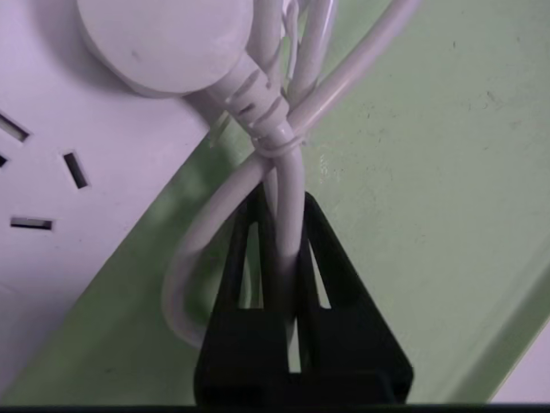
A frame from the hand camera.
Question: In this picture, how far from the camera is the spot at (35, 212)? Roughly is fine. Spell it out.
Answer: Seven centimetres.

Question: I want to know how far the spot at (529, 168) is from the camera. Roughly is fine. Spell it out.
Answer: Nineteen centimetres.

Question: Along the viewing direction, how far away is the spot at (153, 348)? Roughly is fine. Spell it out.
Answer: Twelve centimetres.

